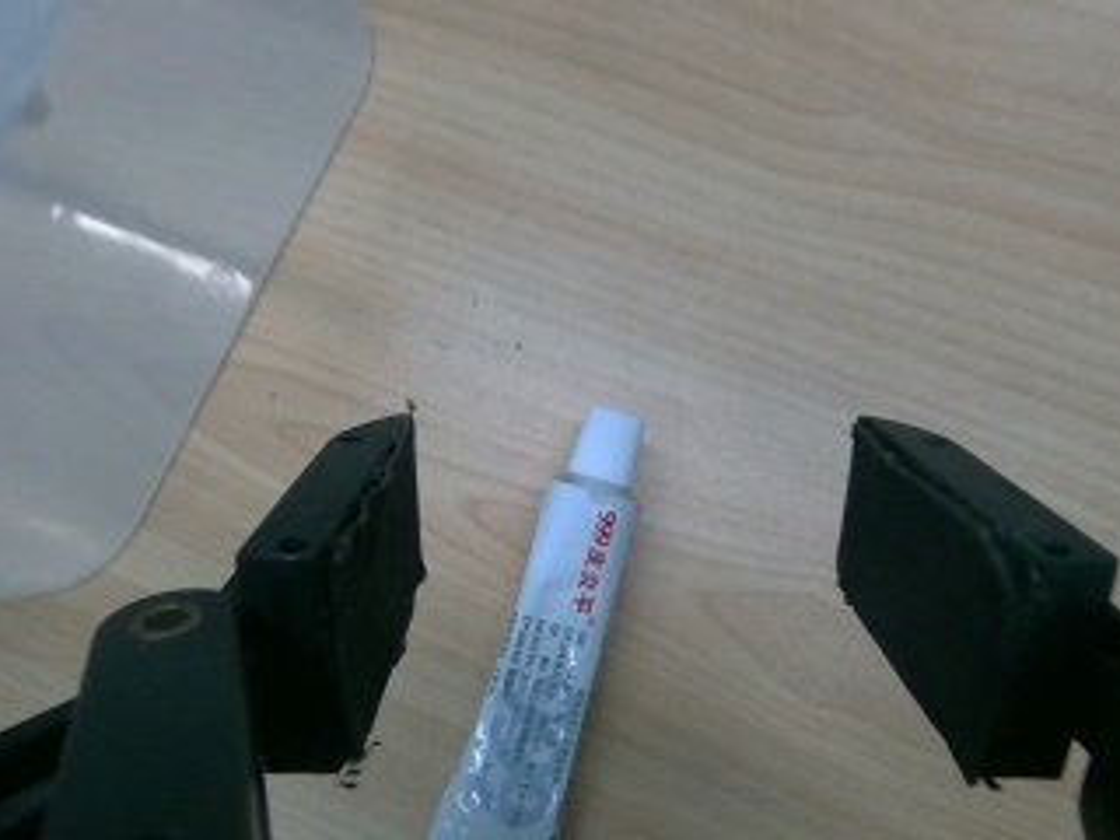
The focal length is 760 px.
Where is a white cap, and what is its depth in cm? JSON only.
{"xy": [607, 453], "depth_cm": 17.1}
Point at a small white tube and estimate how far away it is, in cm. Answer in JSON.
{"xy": [509, 789], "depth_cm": 15.8}
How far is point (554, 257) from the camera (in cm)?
19.7
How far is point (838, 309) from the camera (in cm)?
19.3
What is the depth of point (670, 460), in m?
0.187
